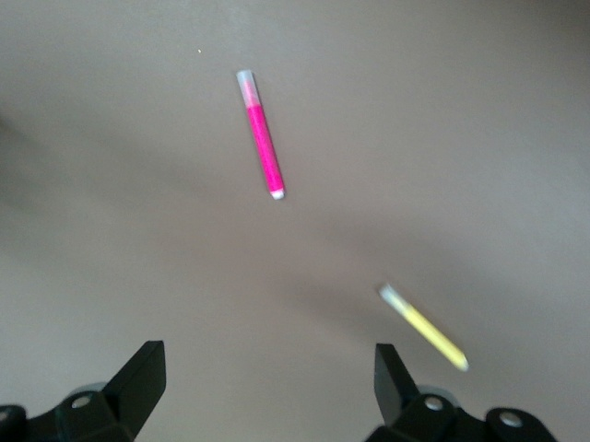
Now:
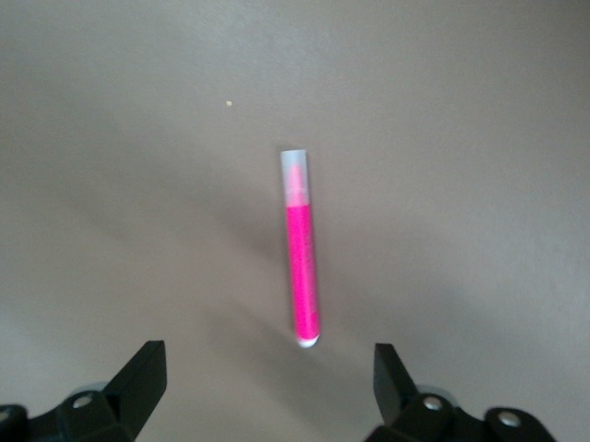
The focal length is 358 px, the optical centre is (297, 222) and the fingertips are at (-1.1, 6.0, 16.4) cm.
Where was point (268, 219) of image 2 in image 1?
[238, 121]
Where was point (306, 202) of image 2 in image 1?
[258, 104]
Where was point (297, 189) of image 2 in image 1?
[250, 95]
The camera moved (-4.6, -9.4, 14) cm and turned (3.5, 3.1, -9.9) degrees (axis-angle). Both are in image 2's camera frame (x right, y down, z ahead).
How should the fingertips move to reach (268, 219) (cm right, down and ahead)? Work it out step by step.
Same point in image 1: (238, 121)
Lens distortion: small
Without the rotation = (238, 121) rotated by (-3.5, -3.1, 9.9) degrees = (235, 133)
Shift in y = 133 - 219 = -86 px
Pixels from centre = 133 - 222 = -89 px
Depth = (focal length * move down - pixels from centre * move ahead) / shift = (358 * (-9.4) - (-89) * 14) / (-86) = (-3365.2 - (-1246)) / (-86) = -2119.2 / (-86) = 24.6 cm
Right of the camera = (x - centre x) * depth / focal length = (268 - 297) * 24.6 / 358 = -2.0 cm
Down from the camera = (y - centre y) * depth / focal length = (219 - 222) * 24.6 / 358 = -0.2 cm
From the fingertips = (right, down, depth) - fingertips = (-2.0, -0.2, 24.6) - (-1.1, 6.0, 16.4) = (-0.9, -6.2, 8.2) cm
Between the fingers? no
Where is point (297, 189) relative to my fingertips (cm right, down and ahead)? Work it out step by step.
Same point in image 1: (250, 95)
Lens distortion: small
Without the rotation = (250, 95) rotated by (-3.5, -3.1, 9.9) degrees = (252, 111)
Shift in y = 111 - 189 = -78 px
Pixels from centre = 111 - 222 = -111 px
Depth = (focal length * move down - pixels from centre * move ahead) / shift = (358 * (-9.4) - (-111) * 14) / (-78) = (-3365.2 - (-1554)) / (-78) = -1811.2 / (-78) = 23.2 cm
Right of the camera = (x - centre x) * depth / focal length = (297 - 297) * 23.2 / 358 = 0.0 cm
Down from the camera = (y - centre y) * depth / focal length = (189 - 222) * 23.2 / 358 = -2.1 cm
From the fingertips = (right, down, depth) - fingertips = (0.0, -2.1, 23.2) - (-1.1, 6.0, 16.4) = (1.1, -8.1, 6.8) cm
Between the fingers? no
